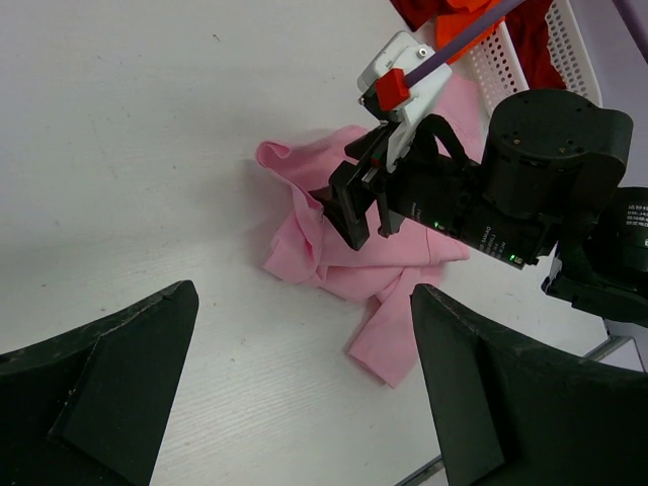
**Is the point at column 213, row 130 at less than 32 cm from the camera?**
no

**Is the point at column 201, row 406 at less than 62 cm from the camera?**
yes

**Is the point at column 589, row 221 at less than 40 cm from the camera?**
yes

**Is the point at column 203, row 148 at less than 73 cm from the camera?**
yes

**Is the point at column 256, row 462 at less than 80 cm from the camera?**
yes

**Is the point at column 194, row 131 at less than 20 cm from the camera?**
no

